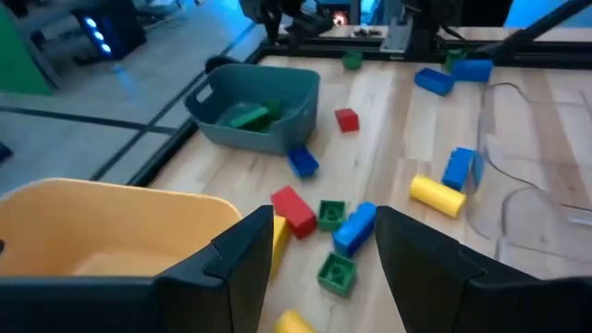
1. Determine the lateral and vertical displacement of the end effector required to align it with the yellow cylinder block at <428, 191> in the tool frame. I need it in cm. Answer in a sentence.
To center the yellow cylinder block at <428, 191> on the tool axis, the gripper moves 14.7 centimetres right and 9.4 centimetres down.
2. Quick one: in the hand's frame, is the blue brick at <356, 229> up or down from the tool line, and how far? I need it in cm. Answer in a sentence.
For the arm to point straight at the blue brick at <356, 229>, its up/down shift in the end effector's frame is 12.1 centimetres down.
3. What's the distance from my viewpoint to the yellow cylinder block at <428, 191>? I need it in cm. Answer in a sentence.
The distance from the camera to the yellow cylinder block at <428, 191> is 36.4 centimetres.
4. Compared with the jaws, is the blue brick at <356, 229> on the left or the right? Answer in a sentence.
To center on the blue brick at <356, 229>, the arm must translate right.
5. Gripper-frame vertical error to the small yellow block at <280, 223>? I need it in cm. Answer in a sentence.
The up/down move of the end effector in its own frame that lines it up with the small yellow block at <280, 223> is 12.6 centimetres down.
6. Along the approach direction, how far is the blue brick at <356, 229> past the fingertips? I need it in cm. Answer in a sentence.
Moving straight along its axis, the tool tip reaches the level of the blue brick at <356, 229> after 19.3 centimetres.
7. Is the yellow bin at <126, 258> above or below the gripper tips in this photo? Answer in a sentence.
In the photo, the yellow bin at <126, 258> is below the gripper tips.
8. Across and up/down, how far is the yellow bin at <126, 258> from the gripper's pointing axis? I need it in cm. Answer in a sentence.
The in-plane displacement from the gripper axis to the yellow bin at <126, 258> amounts to 22.7 centimetres left and 17.7 centimetres down.
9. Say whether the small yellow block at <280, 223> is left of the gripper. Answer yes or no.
yes
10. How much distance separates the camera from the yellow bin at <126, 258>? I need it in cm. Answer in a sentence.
From where the picture was taken, the yellow bin is about 37.2 centimetres away.
